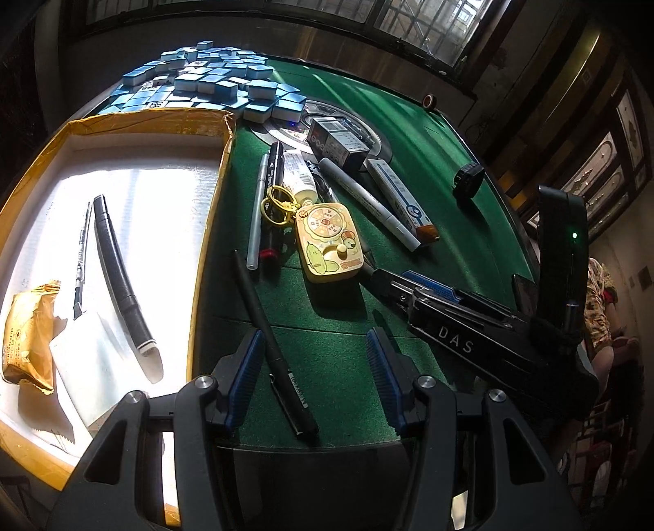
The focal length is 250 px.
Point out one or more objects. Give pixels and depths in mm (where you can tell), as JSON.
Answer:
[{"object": "shallow yellow-rimmed box", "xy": [213, 196]}, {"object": "small dark box", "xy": [343, 143], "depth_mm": 259}, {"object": "long black pen", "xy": [270, 347]}, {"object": "snack packet", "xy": [29, 331]}, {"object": "yellow keychain toy", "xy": [331, 241], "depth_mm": 192}, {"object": "white marker", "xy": [368, 200], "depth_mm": 252}]

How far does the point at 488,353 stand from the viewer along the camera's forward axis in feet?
0.292

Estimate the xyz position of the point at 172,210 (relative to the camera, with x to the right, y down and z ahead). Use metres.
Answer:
(-0.118, -0.049, 0.182)

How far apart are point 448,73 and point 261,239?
1.598m

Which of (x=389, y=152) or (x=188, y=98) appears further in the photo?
(x=389, y=152)

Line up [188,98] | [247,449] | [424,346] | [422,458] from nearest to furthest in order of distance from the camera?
[422,458]
[247,449]
[424,346]
[188,98]

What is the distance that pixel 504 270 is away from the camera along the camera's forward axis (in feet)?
0.982

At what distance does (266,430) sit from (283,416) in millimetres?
15

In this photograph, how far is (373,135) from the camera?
14.56 inches

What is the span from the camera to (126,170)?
7.34 inches

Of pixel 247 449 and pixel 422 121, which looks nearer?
pixel 247 449

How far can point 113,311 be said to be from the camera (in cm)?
12.9

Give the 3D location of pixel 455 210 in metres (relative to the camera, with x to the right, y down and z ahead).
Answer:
(0.210, -0.086, 0.328)

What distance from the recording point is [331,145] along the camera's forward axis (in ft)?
0.889

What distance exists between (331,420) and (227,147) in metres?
0.215

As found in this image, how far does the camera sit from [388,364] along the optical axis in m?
0.088

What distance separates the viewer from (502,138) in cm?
112.7

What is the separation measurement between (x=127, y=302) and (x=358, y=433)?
17.5 centimetres
